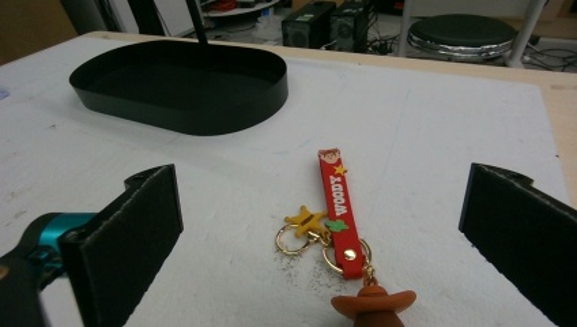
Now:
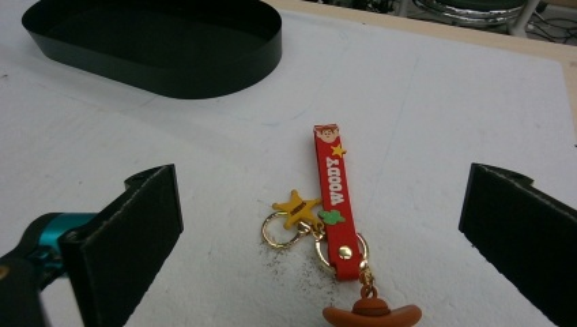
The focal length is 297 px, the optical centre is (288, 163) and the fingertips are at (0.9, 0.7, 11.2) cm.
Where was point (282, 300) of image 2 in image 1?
[296, 298]
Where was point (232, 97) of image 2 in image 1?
[246, 132]
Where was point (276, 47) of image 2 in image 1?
[283, 87]
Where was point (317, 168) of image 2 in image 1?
[323, 186]
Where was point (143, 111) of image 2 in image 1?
[169, 147]
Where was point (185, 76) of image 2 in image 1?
[206, 116]
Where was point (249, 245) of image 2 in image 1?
[266, 254]
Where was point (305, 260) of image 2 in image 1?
[315, 264]
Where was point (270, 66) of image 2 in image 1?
[278, 104]
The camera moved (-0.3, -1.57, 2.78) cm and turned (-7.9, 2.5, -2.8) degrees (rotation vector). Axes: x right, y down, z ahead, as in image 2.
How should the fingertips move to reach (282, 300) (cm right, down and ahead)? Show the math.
Match in image 1: (296, 298)
Lens distortion: small
With the camera's turn undone = (296, 298) rotated by (7.9, -2.5, 2.8) degrees = (278, 251)
Disparity in y = 251 - 300 = -49 px
Pixels from centre = 251 - 163 = 88 px
Depth = (focal length * move down - pixels from centre * move ahead) / disparity = (297 * (-1.57) - 88 * 2.78) / (-49) = (-466.29 - 244.64) / (-49) = -710.93 / (-49) = 14.5 cm
Right of the camera = (x - centre x) * depth / focal length = (282 - 288) * 14.5 / 297 = -0.3 cm
Down from the camera = (y - centre y) * depth / focal length = (300 - 163) * 14.5 / 297 = 6.7 cm
Offset = (right, down, depth) - fingertips = (-0.3, 6.7, 14.5) - (0.9, 0.7, 11.2) = (-1.2, 6.0, 3.3) cm
Would the fingertips close on that exact spot? no
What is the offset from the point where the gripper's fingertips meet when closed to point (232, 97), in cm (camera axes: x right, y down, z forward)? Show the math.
Match in image 1: (246, 132)
Lens distortion: small
With the camera's turn undone = (246, 132) rotated by (7.9, -2.5, 2.8) degrees = (234, 87)
Disparity in y = 87 - 97 = -10 px
Pixels from centre = 87 - 163 = -76 px
Depth = (focal length * move down - pixels from centre * move ahead) / disparity = (297 * (-1.57) - (-76) * 2.78) / (-10) = (-466.29 - (-211.28)) / (-10) = -255.01 / (-10) = 25.5 cm
Right of the camera = (x - centre x) * depth / focal length = (232 - 288) * 25.5 / 297 = -4.8 cm
Down from the camera = (y - centre y) * depth / focal length = (97 - 163) * 25.5 / 297 = -5.7 cm
Offset = (right, down, depth) - fingertips = (-4.8, -5.7, 25.5) - (0.9, 0.7, 11.2) = (-5.7, -6.4, 14.3) cm
Would the fingertips close on that exact spot? no
